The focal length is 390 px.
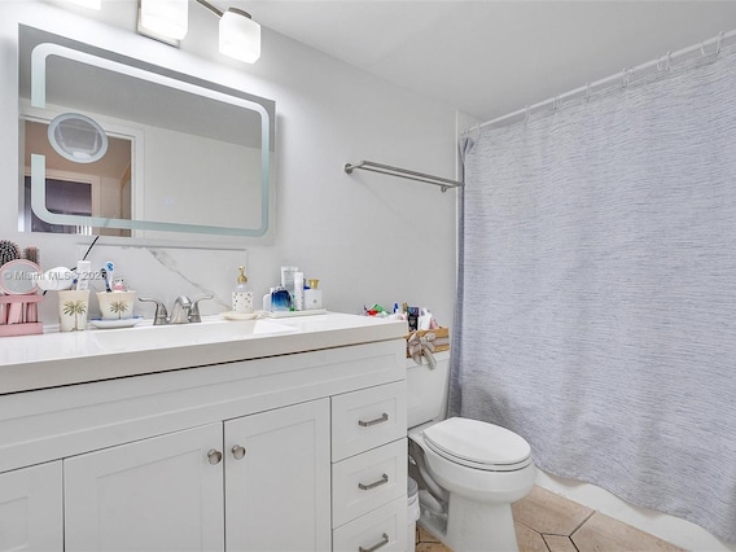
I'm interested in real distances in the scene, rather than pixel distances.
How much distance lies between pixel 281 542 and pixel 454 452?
75 cm

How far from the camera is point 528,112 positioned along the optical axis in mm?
2128

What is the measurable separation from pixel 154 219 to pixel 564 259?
183 centimetres

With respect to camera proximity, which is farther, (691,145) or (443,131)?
(443,131)

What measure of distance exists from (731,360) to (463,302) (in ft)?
3.94

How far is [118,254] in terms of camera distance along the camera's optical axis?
1.27 meters

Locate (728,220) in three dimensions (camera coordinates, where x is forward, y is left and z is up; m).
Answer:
(1.52, -1.35, 0.21)

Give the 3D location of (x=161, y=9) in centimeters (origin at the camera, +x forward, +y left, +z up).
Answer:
(123, 67, 86)

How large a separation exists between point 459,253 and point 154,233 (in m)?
1.72

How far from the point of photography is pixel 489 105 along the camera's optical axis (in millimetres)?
2419

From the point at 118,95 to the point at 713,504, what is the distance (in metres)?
2.62

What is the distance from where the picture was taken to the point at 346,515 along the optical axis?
119 cm

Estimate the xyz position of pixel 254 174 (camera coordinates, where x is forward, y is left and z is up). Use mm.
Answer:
(1579, 464, 416)

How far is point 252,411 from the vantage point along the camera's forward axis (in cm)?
99

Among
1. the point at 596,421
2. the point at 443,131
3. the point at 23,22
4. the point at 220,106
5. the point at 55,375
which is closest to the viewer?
the point at 55,375

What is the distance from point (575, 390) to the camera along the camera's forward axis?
192cm

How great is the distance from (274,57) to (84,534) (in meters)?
1.71

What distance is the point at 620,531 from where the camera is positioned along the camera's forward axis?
68.9 inches

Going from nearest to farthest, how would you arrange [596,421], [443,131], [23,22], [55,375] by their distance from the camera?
1. [55,375]
2. [23,22]
3. [596,421]
4. [443,131]

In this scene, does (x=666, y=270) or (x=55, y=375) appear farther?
(x=666, y=270)

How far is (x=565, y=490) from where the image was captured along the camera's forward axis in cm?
200

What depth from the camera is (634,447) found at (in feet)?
5.68
